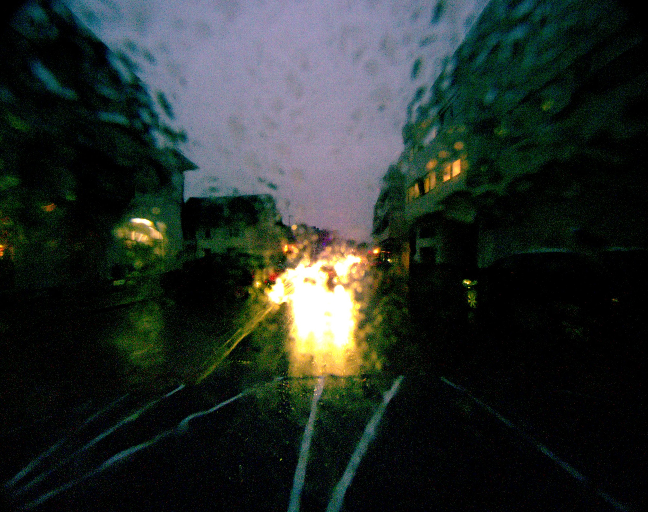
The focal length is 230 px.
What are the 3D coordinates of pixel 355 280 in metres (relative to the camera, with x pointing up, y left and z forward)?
(-1.74, -2.23, 16.74)

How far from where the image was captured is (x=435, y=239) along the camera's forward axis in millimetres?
15234

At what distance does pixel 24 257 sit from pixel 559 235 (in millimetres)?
15901

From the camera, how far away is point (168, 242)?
13.1 metres

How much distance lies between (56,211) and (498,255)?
16.2 metres

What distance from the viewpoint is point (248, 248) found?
93.5 ft

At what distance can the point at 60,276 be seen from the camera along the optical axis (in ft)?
24.5

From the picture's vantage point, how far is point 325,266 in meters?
15.4

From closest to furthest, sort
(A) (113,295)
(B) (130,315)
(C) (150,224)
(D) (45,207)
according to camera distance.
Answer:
1. (B) (130,315)
2. (D) (45,207)
3. (A) (113,295)
4. (C) (150,224)

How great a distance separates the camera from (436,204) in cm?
1345

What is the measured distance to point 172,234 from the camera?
531 inches

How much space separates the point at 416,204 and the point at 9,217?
1811 centimetres

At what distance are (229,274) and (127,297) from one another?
163 inches

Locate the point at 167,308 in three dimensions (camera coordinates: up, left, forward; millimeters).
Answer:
(-1680, 4985, 7385)

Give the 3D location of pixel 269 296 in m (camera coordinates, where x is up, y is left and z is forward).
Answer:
(-1.79, 2.42, 10.35)

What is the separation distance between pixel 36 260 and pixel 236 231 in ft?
80.7

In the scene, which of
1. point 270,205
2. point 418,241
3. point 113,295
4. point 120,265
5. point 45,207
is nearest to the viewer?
point 45,207

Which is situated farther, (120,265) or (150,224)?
(150,224)

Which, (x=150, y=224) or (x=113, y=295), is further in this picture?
(x=150, y=224)

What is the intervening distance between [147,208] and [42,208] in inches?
179

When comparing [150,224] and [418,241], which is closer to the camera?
[150,224]

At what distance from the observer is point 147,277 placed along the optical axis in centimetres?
1151

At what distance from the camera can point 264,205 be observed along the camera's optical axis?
3053 centimetres
